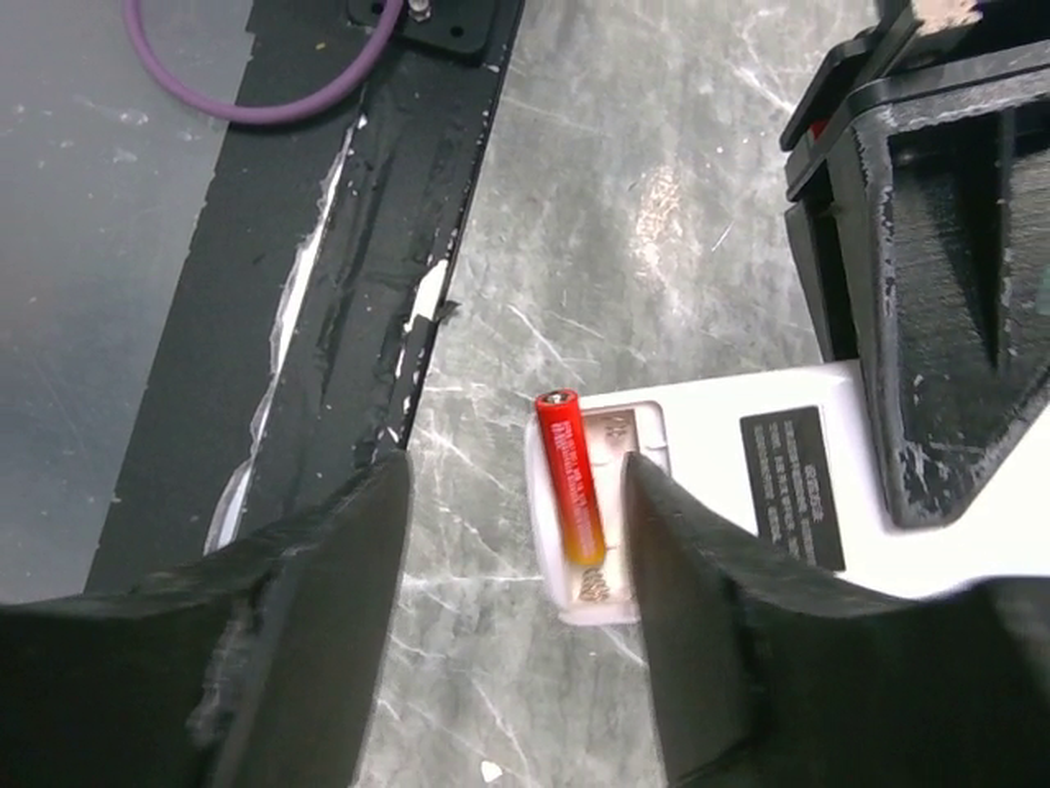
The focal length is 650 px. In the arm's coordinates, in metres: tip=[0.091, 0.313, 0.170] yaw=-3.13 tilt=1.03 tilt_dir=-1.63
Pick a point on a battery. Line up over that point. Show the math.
Battery: pixel (560, 414)
Spot straight below the gripper: (489, 478)
Offset right in the image ≈ 0.009 m
Offset up in the image ≈ 0.013 m
Image right, in the arm's axes = (cos(yaw), sin(yaw)) = (cos(-3.13), sin(-3.13)) = (-1.000, -0.012)
Image up, in the arm's axes = (-sin(yaw), cos(yaw)) = (0.012, -1.000)
Move = offset right * image right + offset up * image up = 0.009 * (-1.000, -0.012) + 0.013 * (0.012, -1.000) = (-0.009, -0.013) m
Goal = tip + move = (0.091, 0.313) + (-0.009, -0.013) = (0.082, 0.300) m
Distance to move = sqrt((-0.009)^2 + (-0.013)^2) = 0.016 m
Lined up to begin with (within 0.02 m)? 0.016 < 0.02, so yes
